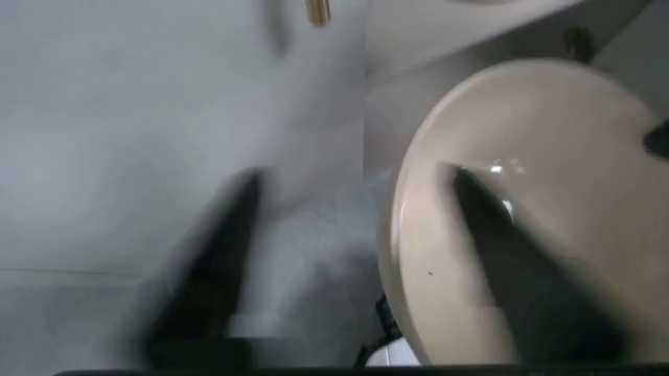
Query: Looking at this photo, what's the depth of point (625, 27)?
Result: Its depth is about 42.5 cm.
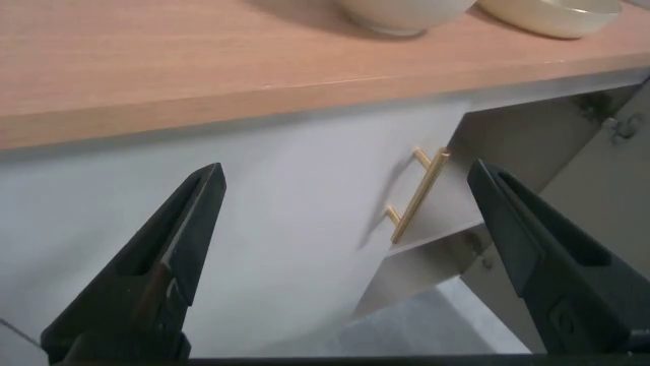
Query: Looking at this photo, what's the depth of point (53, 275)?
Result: Its depth is about 18.7 cm.
